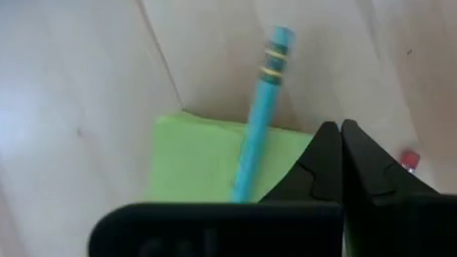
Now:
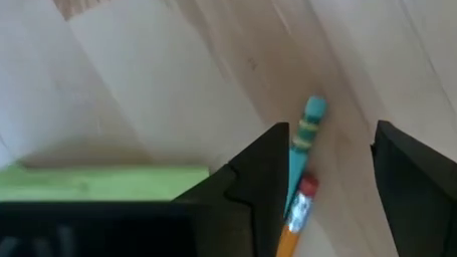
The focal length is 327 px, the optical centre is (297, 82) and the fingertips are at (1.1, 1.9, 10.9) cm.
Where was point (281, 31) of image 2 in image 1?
[439, 24]
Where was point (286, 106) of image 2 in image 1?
[431, 93]
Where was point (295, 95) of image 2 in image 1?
[442, 86]
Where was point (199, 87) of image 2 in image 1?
[355, 66]
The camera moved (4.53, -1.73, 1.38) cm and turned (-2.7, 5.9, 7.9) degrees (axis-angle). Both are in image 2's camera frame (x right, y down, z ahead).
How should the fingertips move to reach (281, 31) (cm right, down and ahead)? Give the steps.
In image 1: (439, 24)
Lens distortion: small
Corrected for the turn = (439, 24) rotated by (2.7, -5.9, -7.9) degrees = (392, -6)
Disparity in x = 392 - 281 = 111 px
Pixels from centre = 392 - 297 = 95 px
Depth = (focal length * move right - pixels from centre * move ahead) / disparity = (327 * 4.53 - 95 * 1.38) / 111 = (1481.31 - 131.1) / 111 = 1350.21 / 111 = 12.2 cm
Right of the camera = (x - centre x) * depth / focal length = (281 - 297) * 12.2 / 327 = -0.6 cm
Down from the camera = (y - centre y) * depth / focal length = (31 - 82) * 12.2 / 327 = -1.9 cm
Offset = (right, down, depth) - fingertips = (-0.6, -1.9, 12.2) - (1.1, 1.9, 10.9) = (-1.7, -3.8, 1.3) cm
Between the fingers? no
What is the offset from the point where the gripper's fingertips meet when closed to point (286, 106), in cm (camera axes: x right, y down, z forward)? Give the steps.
In image 1: (431, 93)
Lens distortion: small
Corrected for the turn = (431, 93) rotated by (2.7, -5.9, -7.9) degrees = (393, 62)
Disparity in x = 393 - 286 = 107 px
Pixels from centre = 393 - 297 = 96 px
Depth = (focal length * move right - pixels from centre * move ahead) / disparity = (327 * 4.53 - 96 * 1.38) / 107 = (1481.31 - 132.48) / 107 = 1348.83 / 107 = 12.6 cm
Right of the camera = (x - centre x) * depth / focal length = (286 - 297) * 12.6 / 327 = -0.4 cm
Down from the camera = (y - centre y) * depth / focal length = (106 - 82) * 12.6 / 327 = 0.9 cm
Offset = (right, down, depth) - fingertips = (-0.4, 0.9, 12.6) - (1.1, 1.9, 10.9) = (-1.5, -1.0, 1.7) cm
Between the fingers? no
